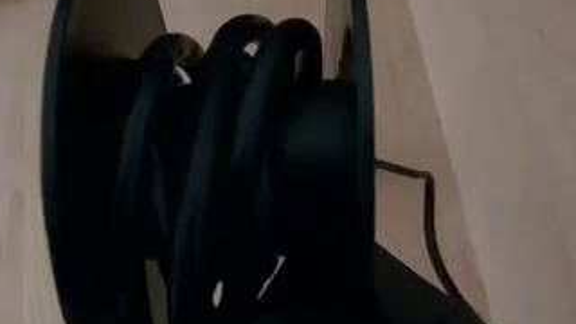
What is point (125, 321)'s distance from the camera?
109 millimetres

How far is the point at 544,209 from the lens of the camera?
285 mm

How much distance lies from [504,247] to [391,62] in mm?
119

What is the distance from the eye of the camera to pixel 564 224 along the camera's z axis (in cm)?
28.1

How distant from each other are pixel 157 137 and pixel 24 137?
317 mm

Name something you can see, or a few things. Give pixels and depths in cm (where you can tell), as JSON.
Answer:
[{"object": "thin black cord", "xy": [236, 134]}, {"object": "black spool", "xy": [207, 170], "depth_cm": 10.0}]

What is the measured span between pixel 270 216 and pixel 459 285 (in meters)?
0.21

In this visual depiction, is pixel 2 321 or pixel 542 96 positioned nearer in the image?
pixel 542 96

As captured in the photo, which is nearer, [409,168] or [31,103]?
[409,168]

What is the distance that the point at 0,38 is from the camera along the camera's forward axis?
42.0cm

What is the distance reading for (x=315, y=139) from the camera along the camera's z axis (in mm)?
101

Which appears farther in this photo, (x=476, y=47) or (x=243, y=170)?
(x=476, y=47)

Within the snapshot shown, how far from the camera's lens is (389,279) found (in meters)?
0.08

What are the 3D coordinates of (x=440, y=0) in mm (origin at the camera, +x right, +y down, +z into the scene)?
(88, -93, 336)

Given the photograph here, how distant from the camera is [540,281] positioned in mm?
276

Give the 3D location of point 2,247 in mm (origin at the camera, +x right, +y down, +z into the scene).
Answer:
(-178, 53, 364)

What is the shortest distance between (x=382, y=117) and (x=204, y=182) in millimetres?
235

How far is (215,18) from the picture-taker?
1.227 ft
